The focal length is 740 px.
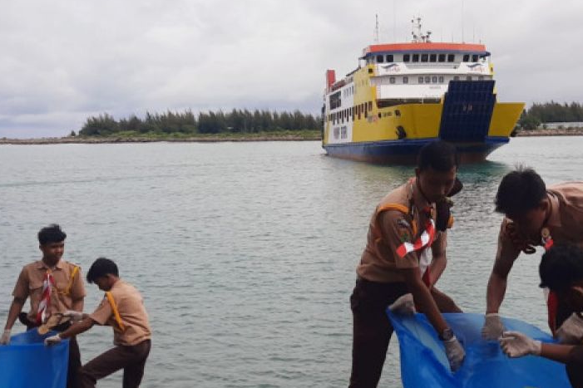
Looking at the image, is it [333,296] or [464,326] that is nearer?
[464,326]

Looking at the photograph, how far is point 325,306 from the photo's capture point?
9765 millimetres

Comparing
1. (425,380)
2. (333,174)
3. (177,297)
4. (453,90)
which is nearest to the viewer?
(425,380)

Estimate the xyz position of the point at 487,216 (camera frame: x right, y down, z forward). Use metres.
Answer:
(4.83, 0.56, 17.97)

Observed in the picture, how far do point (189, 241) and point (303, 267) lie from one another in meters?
4.26

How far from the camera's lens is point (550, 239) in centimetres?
370

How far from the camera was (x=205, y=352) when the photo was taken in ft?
25.9

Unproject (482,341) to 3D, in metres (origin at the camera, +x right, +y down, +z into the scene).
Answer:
(0.99, 0.77, 3.80)

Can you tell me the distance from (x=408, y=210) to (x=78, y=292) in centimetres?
266

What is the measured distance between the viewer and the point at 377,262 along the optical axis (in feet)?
13.4

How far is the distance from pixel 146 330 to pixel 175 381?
221cm

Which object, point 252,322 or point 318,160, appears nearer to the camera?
point 252,322

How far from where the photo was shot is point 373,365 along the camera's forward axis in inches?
166

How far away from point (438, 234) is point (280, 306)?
5834 mm

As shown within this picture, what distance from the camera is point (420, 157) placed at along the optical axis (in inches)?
150

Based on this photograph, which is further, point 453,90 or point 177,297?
point 453,90

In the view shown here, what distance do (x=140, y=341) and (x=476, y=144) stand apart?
96.6ft

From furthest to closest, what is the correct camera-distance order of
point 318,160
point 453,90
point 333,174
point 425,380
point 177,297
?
point 318,160 → point 333,174 → point 453,90 → point 177,297 → point 425,380

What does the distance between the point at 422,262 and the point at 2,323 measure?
7.32 m

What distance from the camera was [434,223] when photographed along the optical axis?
410 cm

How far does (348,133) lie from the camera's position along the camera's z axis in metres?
43.5

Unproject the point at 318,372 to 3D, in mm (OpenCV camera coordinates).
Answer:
(259, 1697, 7113)

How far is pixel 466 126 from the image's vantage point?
31257 millimetres
